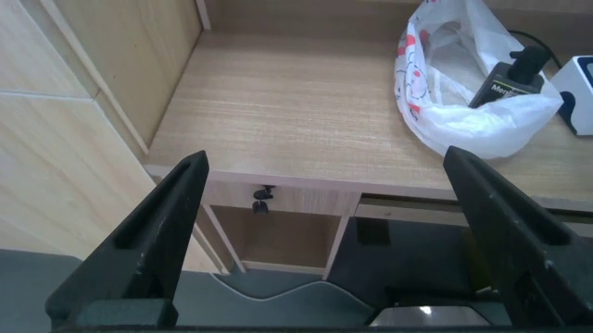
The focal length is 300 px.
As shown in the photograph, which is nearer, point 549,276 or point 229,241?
point 549,276

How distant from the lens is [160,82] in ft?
1.514

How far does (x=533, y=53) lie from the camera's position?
363mm

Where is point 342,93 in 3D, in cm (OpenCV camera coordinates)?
(7.6, -13.1, 50.6)

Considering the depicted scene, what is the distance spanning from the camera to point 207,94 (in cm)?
49.4

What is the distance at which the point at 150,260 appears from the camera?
0.080 meters

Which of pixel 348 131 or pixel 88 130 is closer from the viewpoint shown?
pixel 88 130

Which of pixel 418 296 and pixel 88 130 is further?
pixel 418 296

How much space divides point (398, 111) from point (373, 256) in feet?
2.291

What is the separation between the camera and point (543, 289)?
7.5cm

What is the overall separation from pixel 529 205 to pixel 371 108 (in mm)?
416

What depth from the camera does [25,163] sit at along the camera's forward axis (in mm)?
469

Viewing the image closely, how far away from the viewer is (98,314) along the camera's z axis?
0.063 meters

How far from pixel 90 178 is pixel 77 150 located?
0.280ft

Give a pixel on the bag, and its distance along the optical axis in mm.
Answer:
(463, 120), 392 mm

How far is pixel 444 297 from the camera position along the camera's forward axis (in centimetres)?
100.0

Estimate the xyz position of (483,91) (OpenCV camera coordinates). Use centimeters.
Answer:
(25.9, -11.3, 42.1)

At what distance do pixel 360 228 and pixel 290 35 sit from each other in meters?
0.746
